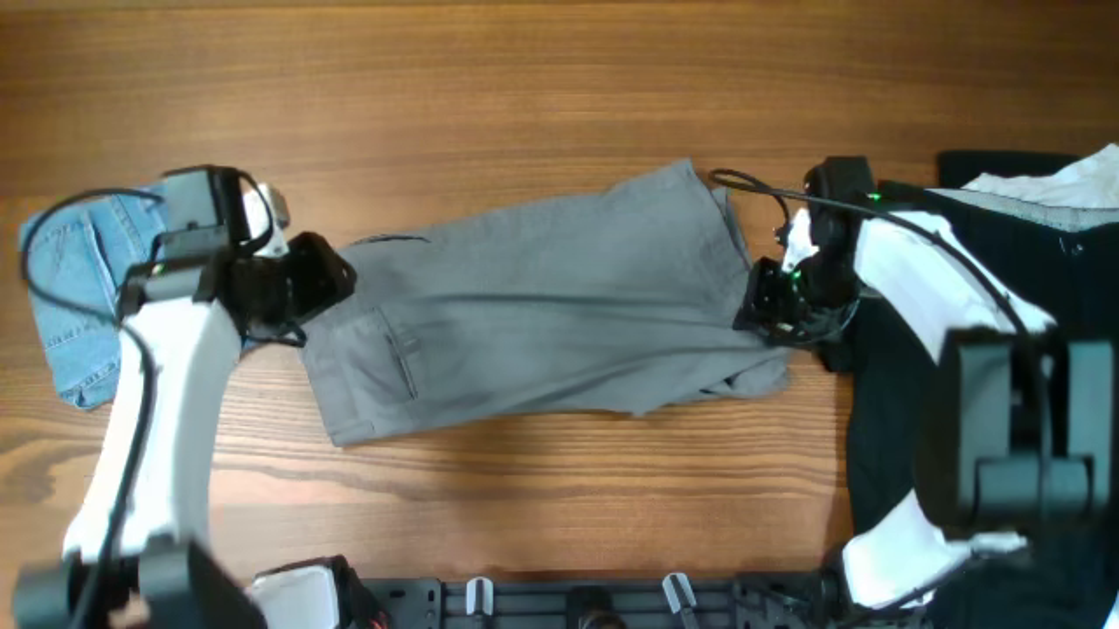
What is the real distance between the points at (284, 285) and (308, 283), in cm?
4.0
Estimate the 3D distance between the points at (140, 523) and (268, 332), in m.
0.330
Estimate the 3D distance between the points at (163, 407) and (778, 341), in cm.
62.7
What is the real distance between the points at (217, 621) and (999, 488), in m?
0.440
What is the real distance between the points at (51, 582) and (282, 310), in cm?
31.9
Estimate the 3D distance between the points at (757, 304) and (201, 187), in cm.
51.3
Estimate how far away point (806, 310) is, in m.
0.776
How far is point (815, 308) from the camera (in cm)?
76.7
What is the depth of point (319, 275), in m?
0.718
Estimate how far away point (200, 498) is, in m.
0.467
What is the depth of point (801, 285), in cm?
76.7
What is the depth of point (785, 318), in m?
0.800
